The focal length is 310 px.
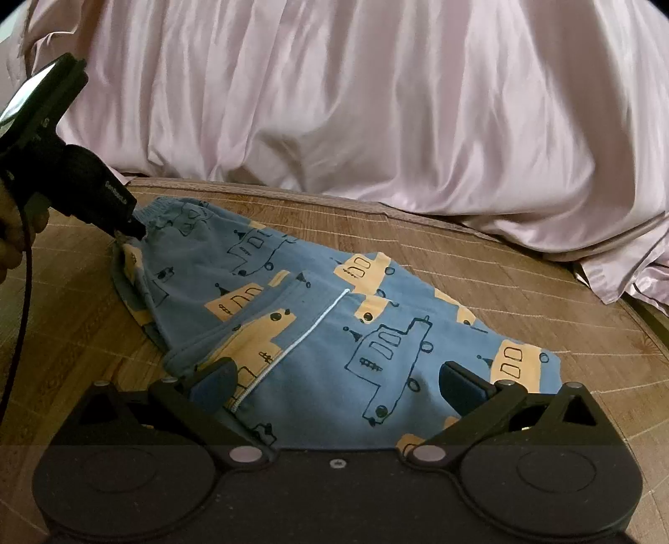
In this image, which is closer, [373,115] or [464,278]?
[464,278]

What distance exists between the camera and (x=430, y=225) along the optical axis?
0.479 meters

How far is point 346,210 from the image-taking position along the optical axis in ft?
1.517

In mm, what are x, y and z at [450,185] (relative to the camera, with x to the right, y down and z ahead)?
(182, -168, 468)

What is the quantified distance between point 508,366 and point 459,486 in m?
0.173

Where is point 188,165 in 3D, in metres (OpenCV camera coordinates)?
(-0.266, -0.214, 0.464)

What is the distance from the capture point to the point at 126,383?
13.3 cm

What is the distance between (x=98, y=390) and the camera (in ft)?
0.225

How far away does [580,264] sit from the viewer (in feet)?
1.473

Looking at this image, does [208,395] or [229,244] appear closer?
[208,395]

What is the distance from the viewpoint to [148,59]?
13.18 inches

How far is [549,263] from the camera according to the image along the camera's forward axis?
47.8 cm

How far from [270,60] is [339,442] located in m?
0.503

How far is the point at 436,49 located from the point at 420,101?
97 millimetres

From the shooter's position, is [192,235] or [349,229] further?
[349,229]

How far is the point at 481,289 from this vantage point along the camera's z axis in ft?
1.081

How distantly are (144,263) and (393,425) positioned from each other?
223 mm

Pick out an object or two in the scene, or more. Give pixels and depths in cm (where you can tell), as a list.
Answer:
- pale pink satin sheet (376, 104): 41.1 cm
- woven mat (522, 285): 37.1 cm
- dark cable (28, 282)
